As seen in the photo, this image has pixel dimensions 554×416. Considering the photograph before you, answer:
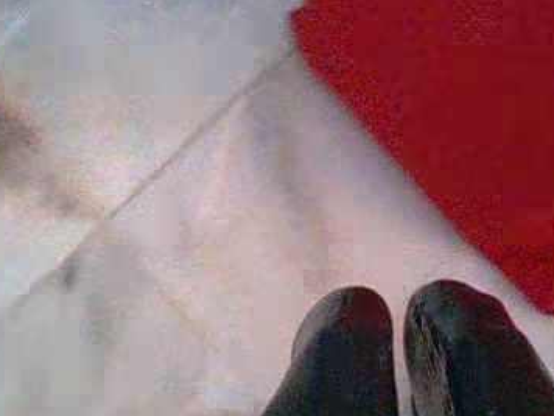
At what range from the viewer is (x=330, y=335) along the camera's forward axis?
78 millimetres

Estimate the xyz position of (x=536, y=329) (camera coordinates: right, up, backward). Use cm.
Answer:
(25.6, -12.0, -59.0)

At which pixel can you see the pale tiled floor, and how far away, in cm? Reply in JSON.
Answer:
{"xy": [89, 256], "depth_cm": 68.8}

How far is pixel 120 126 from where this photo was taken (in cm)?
70.3

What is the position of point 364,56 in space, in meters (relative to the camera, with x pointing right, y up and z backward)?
(0.078, 0.132, -0.563)

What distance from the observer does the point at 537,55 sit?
0.41 meters

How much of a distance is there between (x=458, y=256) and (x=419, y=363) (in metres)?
0.55

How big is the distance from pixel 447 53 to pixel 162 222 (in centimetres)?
34.8

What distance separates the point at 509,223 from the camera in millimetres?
529

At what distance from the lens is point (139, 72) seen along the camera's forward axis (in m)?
0.71

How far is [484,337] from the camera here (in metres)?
0.07

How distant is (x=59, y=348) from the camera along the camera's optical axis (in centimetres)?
68.1

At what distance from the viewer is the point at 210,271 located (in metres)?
0.66

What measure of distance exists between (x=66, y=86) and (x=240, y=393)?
1.236ft

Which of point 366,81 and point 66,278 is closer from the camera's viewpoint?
point 366,81

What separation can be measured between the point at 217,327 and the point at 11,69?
360 mm

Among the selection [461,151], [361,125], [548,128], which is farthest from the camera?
[361,125]

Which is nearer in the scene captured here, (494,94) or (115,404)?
(494,94)
